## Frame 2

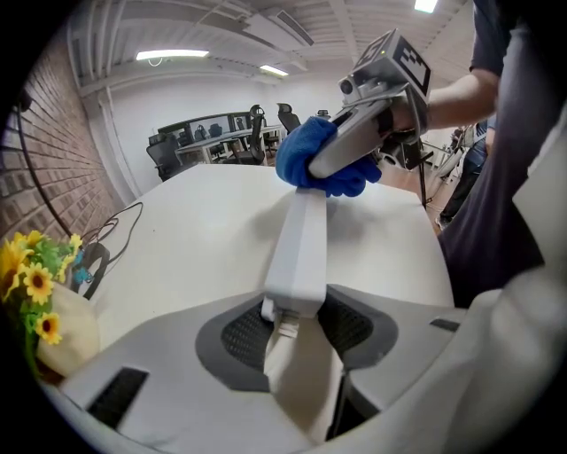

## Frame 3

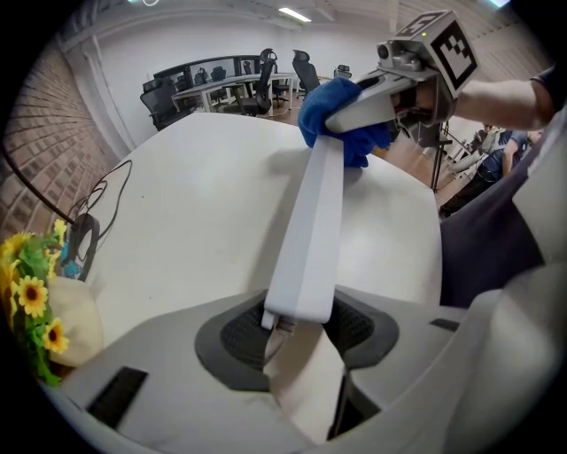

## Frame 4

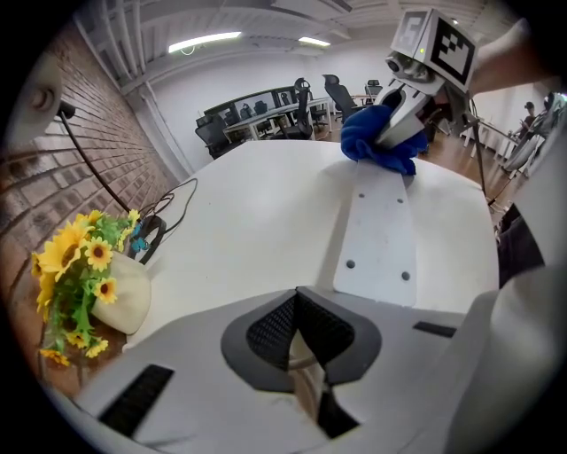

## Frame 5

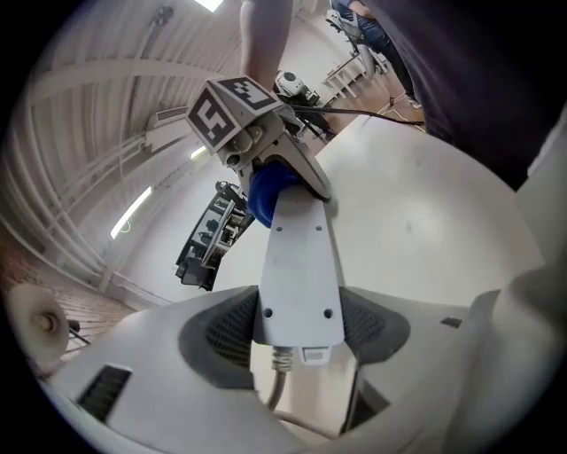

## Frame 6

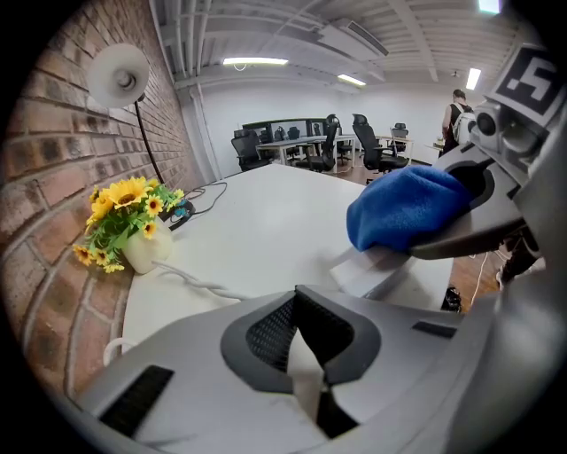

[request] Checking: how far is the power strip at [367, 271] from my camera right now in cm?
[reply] 9.3 cm
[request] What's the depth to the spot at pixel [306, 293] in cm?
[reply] 9.1 cm
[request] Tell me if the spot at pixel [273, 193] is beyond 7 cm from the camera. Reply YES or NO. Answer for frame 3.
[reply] YES
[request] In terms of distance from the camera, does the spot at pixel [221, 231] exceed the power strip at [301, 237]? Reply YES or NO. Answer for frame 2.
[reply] YES
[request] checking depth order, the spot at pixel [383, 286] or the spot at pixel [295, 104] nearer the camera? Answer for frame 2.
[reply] The spot at pixel [383, 286]
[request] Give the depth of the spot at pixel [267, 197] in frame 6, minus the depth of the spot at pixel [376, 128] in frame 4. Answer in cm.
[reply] 22.1 cm
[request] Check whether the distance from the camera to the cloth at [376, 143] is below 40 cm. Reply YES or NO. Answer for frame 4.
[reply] YES
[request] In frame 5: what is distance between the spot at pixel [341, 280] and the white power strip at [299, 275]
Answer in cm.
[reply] 5.0 cm
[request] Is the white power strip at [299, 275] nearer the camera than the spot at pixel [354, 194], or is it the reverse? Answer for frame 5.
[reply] The white power strip at [299, 275]
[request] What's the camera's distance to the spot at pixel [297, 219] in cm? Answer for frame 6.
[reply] 25.8 cm
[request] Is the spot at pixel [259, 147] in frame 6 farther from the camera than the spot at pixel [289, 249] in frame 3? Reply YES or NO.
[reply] YES
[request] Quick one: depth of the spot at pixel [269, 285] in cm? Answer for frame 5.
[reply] 9.4 cm
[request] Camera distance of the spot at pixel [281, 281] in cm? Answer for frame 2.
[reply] 8.2 cm
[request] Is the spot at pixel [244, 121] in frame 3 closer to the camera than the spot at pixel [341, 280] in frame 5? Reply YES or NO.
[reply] NO
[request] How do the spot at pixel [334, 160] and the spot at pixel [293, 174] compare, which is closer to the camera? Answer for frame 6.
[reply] The spot at pixel [293, 174]
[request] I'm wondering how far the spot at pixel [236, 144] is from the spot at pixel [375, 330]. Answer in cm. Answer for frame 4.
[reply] 290.5 cm
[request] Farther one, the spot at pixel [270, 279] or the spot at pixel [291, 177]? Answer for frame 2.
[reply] The spot at pixel [291, 177]
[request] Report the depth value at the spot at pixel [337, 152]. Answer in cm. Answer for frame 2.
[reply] 10.6 cm
